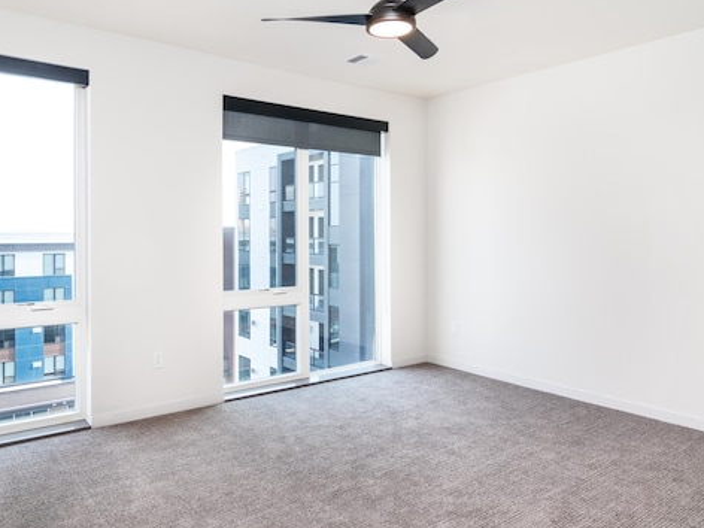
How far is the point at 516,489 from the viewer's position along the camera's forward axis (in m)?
2.89

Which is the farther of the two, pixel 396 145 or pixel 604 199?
pixel 396 145

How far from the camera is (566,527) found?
8.31 feet

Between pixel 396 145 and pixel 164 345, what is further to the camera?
pixel 396 145

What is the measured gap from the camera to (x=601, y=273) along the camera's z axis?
4301mm

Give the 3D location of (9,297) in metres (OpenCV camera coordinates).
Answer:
(-2.22, 0.22, 3.49)

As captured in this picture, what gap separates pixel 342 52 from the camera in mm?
4124

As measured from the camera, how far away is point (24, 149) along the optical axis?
3567mm

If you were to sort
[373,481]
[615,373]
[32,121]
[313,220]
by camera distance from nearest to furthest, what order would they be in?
[373,481] → [32,121] → [615,373] → [313,220]

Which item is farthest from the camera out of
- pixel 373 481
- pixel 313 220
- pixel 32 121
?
pixel 313 220

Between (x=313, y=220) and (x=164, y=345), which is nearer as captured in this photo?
(x=164, y=345)

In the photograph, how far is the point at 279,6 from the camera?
3269 mm

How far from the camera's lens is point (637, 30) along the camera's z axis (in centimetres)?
370

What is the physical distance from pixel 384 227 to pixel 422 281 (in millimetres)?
715

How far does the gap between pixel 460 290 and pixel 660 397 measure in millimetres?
1914

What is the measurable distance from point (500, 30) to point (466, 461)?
2.78 m

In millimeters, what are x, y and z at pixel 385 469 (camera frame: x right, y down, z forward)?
(185, 1151, 3117)

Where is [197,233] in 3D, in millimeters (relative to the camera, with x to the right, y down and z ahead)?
(-1188, -236, 4171)

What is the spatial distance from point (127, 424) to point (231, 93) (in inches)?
102

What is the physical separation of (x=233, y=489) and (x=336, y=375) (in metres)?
2.32

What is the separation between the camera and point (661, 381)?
13.1ft

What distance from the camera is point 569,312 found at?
4521mm

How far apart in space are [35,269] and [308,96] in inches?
101
